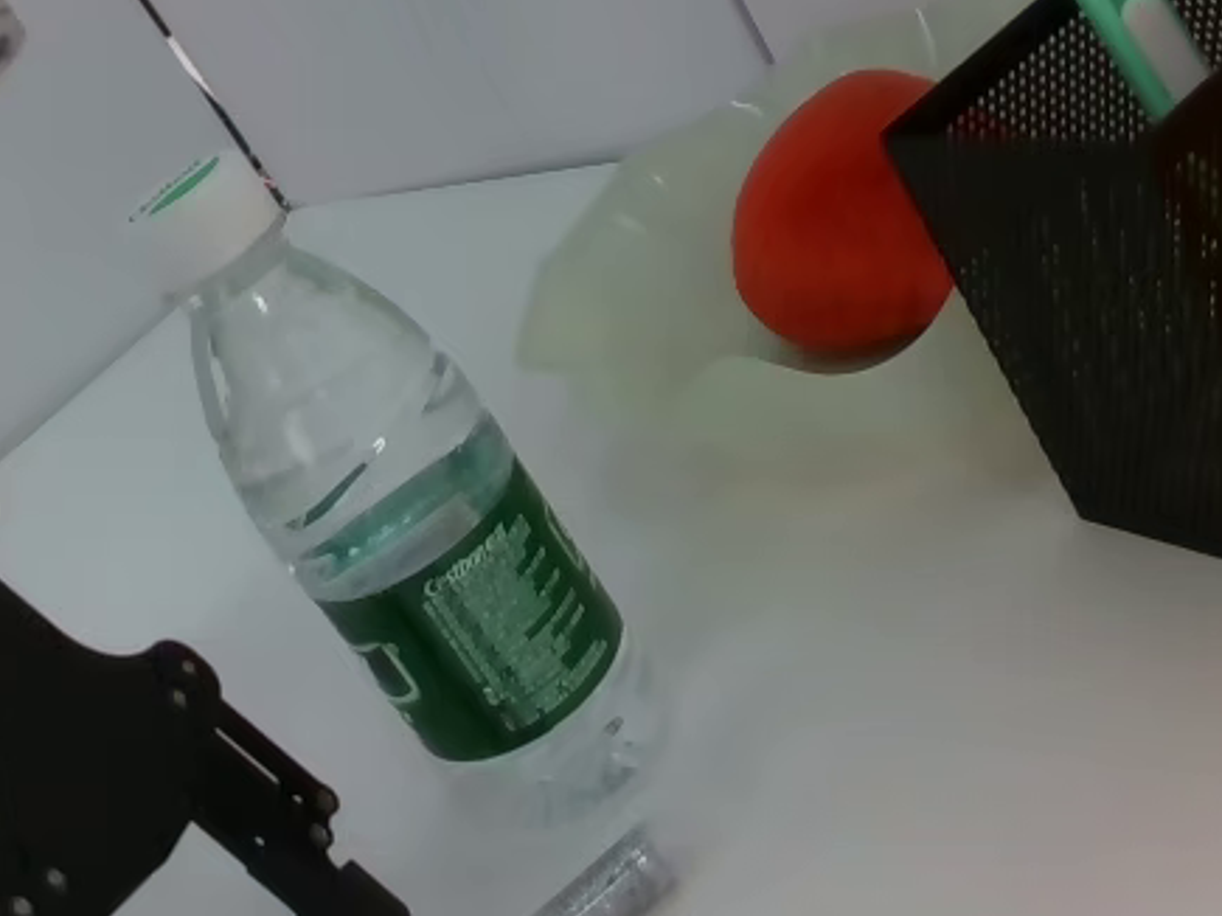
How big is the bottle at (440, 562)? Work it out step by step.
True size ≈ 17.9 cm
Edges: (167, 184), (607, 794)
Apparent size = √((607 - 167)² + (794 - 184)²) = 752 px
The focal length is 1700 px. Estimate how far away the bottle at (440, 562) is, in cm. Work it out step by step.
Depth = focal length × true size / apparent size = 1700 × 17.9 / 752 = 40.5 cm
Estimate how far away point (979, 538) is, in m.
0.414
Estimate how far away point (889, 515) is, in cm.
44.2
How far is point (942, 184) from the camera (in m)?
0.350
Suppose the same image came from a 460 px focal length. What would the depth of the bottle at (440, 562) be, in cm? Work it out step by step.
Depth = focal length × true size / apparent size = 460 × 17.9 / 752 = 10.9 cm
